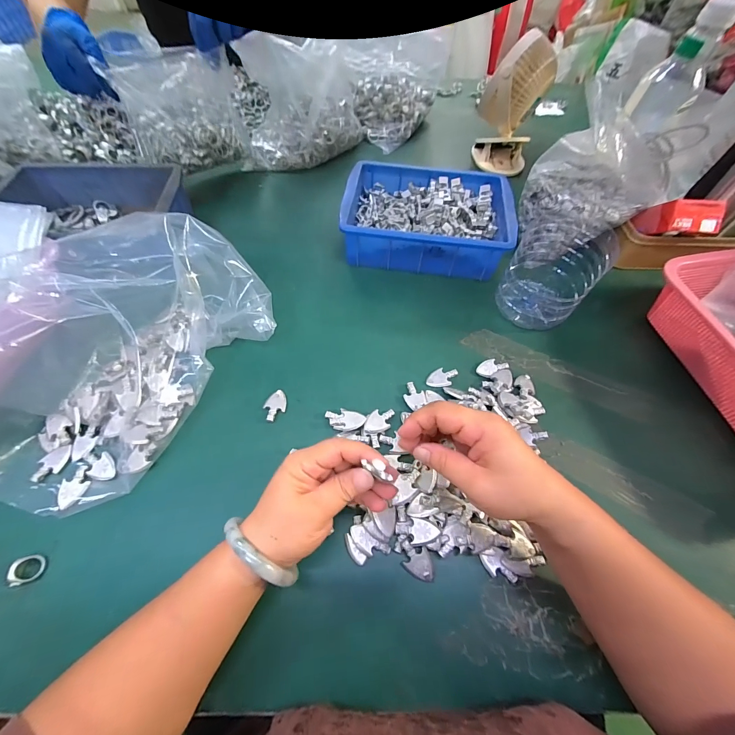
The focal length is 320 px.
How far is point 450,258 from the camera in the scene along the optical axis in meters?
0.455

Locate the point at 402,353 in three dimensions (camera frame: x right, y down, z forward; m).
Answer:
(0.045, -0.019, 0.414)

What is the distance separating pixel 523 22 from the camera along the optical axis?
181.6 cm

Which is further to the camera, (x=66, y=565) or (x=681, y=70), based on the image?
(x=681, y=70)

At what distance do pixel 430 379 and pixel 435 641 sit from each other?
249 mm

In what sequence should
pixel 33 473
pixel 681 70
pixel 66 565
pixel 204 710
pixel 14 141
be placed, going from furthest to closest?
pixel 14 141 → pixel 681 70 → pixel 33 473 → pixel 66 565 → pixel 204 710

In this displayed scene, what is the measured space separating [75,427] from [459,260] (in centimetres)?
50.9

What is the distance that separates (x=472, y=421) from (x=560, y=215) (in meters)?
0.409

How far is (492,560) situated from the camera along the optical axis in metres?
0.294

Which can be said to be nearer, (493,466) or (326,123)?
(493,466)

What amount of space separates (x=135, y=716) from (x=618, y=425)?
488 millimetres

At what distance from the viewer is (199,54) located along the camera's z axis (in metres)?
0.477

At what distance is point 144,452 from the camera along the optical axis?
32.9 cm

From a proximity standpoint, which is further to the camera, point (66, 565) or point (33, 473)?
point (33, 473)

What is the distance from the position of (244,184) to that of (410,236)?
1.221ft

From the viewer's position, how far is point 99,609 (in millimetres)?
272

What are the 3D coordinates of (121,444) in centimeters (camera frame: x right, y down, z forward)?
(-25.5, 8.0, 33.1)

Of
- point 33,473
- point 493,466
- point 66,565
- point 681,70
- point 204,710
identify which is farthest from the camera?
point 681,70

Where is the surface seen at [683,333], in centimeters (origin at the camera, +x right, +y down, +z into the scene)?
(38.9, -4.2, 39.2)

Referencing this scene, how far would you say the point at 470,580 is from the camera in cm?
29.1

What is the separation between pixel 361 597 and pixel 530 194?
0.569 meters

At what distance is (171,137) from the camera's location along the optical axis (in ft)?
1.682

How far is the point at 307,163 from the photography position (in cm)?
61.9
